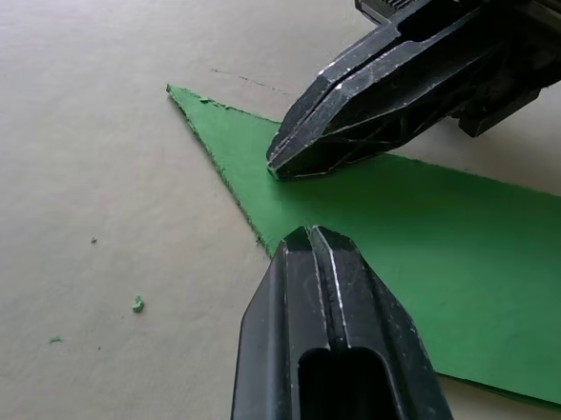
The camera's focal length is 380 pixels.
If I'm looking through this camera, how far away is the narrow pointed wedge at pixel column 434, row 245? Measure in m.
0.112 m.

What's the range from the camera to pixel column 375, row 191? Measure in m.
0.119 m.

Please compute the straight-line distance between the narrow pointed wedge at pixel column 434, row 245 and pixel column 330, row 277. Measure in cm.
5.6 cm.

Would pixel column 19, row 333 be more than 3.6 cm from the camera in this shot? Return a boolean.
True

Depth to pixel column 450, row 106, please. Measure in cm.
11.5 cm.

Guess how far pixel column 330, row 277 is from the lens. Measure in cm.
7.0 cm.

